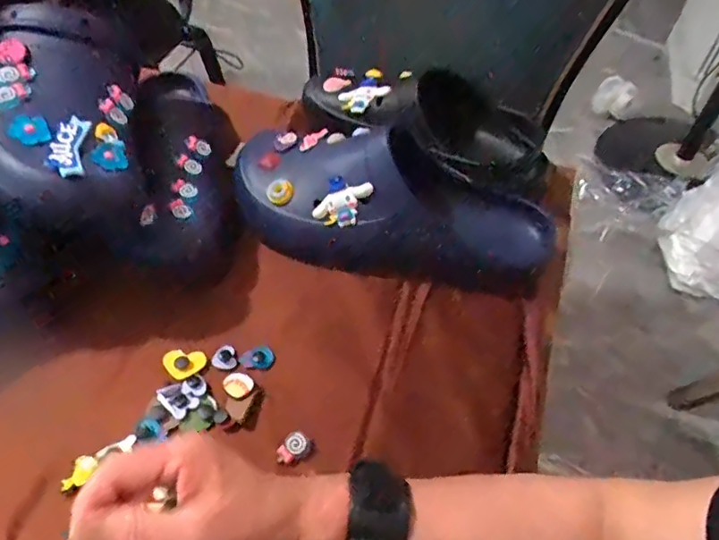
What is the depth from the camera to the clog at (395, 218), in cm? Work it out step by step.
Edges: (233, 175), (555, 225)
Real size parallel to the image plane ≈ 28.6 cm
Size in the image = √((555 - 233)² + (225 - 175)²) = 326 px
Focal length ≈ 560 px
Depth = focal length · real size / size in the image = 560 · 28.6 / 326 = 49.1 cm
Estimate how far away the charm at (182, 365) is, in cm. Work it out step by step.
Edges: (161, 361), (208, 361)
Real size parallel to the image plane ≈ 3.6 cm
Size in the image = 208 - 161 = 47 px
Depth = focal length · real size / size in the image = 560 · 3.6 / 47 = 42.9 cm
